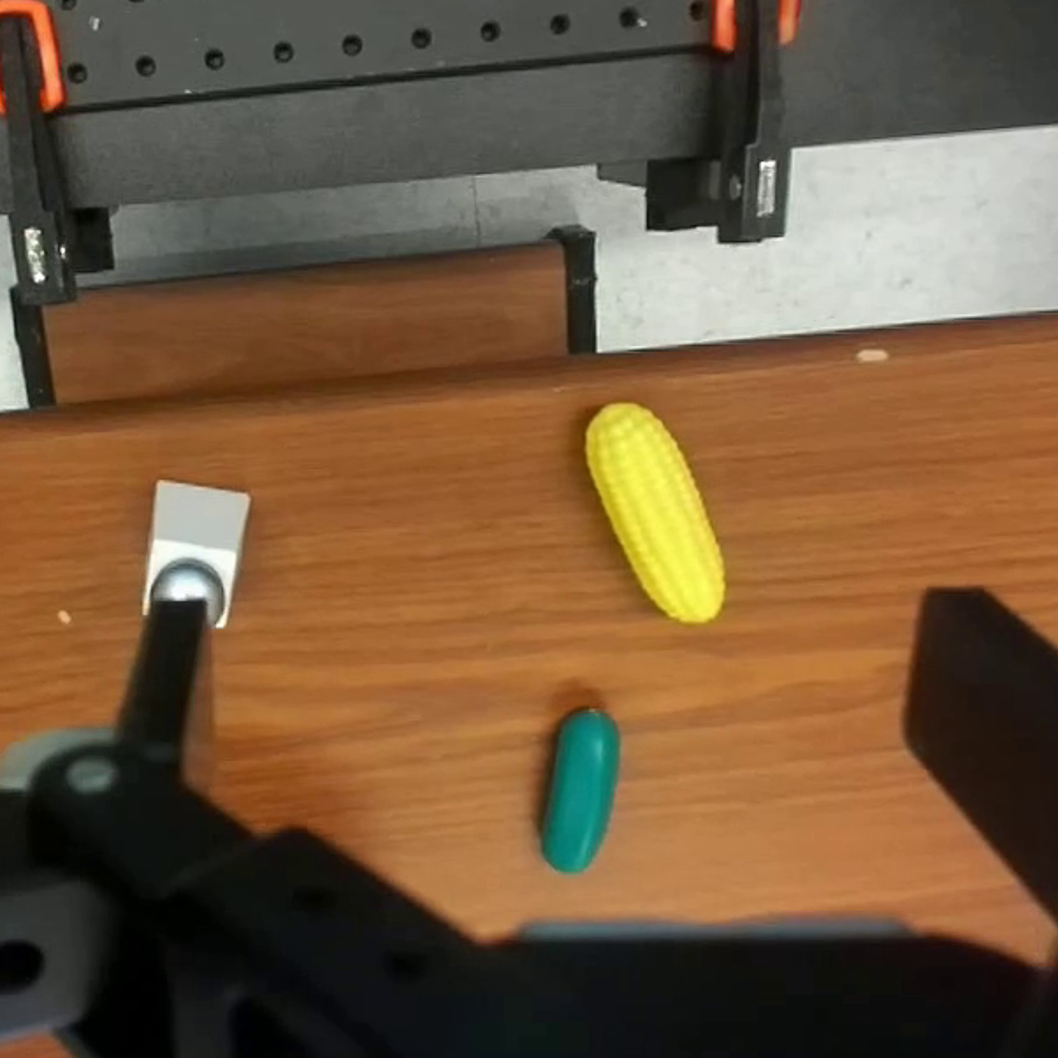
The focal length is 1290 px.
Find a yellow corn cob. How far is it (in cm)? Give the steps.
Pixel: (637, 461)
Edges: (612, 405), (702, 622)
Size in the image = sqrt((702 - 612)^2 + (622 - 405)^2) = 235 px
Real size ≈ 8.5 cm
Depth = focal length * real size / size in the image = 1290 * 8.5 / 235 = 46.7 cm
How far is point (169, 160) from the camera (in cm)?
47.9
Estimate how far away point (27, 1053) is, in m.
0.572
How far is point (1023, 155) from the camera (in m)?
1.242
